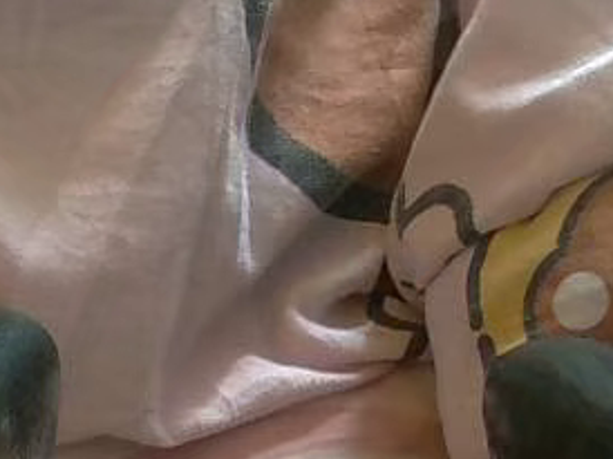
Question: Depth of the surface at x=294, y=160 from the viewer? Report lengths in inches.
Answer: Roughly 7.4 inches

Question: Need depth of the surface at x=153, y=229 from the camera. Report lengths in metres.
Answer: Roughly 0.162 metres

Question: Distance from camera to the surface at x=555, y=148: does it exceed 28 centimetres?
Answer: Nope

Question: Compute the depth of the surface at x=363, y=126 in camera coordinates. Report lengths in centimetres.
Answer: Roughly 19.9 centimetres

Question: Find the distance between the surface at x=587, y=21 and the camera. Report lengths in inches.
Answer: Roughly 6.4 inches

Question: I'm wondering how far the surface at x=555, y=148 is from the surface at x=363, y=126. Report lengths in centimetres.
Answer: Roughly 5.3 centimetres

